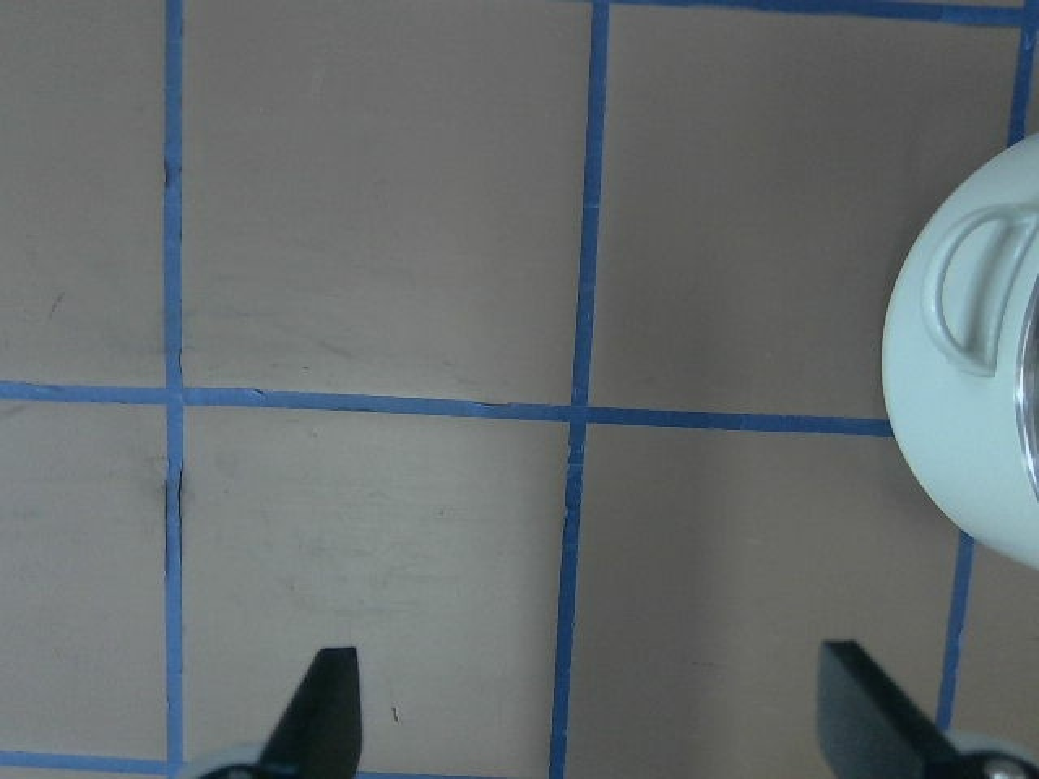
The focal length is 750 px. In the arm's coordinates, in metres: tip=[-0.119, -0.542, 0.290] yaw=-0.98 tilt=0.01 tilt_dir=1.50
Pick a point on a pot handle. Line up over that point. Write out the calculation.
Pot handle: pixel (979, 364)
Spot straight below the gripper: (548, 439)
Gap right in the picture ≈ 0.190 m
Gap up in the picture ≈ 0.051 m
Picture right, in the arm's axes = (cos(yaw), sin(yaw)) = (cos(-0.98), sin(-0.98)) = (0.557, -0.830)
Picture up, in the arm's axes = (-sin(yaw), cos(yaw)) = (0.830, 0.557)
Move = gap right × picture right + gap up × picture up = 0.190 × (0.557, -0.830) + 0.051 × (0.830, 0.557) = (0.148, -0.129) m
Target = tip + move = (-0.119, -0.542) + (0.148, -0.129) = (0.029, -0.671) m
Length of the move = √(0.148² + (-0.129)²) = 0.196 m
Lined up before the move (within 0.02 m)? 0.196 ≥ 0.02, so no
